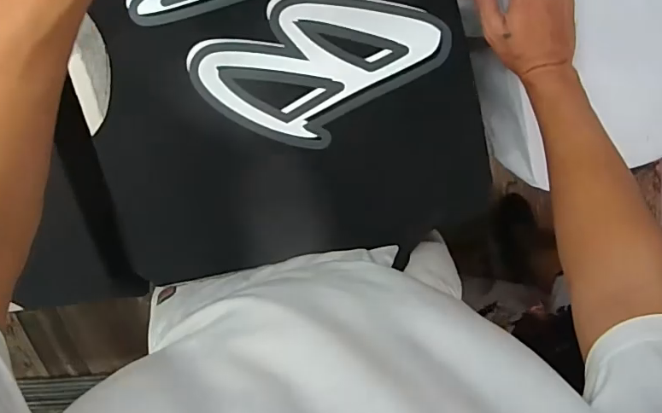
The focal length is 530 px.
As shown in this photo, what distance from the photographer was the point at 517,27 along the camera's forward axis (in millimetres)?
450

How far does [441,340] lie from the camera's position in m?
0.35

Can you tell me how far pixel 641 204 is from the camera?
0.34 metres

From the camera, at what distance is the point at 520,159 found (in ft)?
1.89

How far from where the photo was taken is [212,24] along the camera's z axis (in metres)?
0.49

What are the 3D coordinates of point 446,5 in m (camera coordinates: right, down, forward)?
(0.118, -0.196, 0.486)

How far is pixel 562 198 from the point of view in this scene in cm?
39.9

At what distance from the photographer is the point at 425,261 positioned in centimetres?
59.0

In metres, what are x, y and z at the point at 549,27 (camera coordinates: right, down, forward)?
(0.211, -0.162, 0.447)

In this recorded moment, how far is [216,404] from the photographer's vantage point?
0.31 m

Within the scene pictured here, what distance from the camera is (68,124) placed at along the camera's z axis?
0.52m

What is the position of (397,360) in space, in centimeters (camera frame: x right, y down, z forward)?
(4.5, 10.2, 33.5)
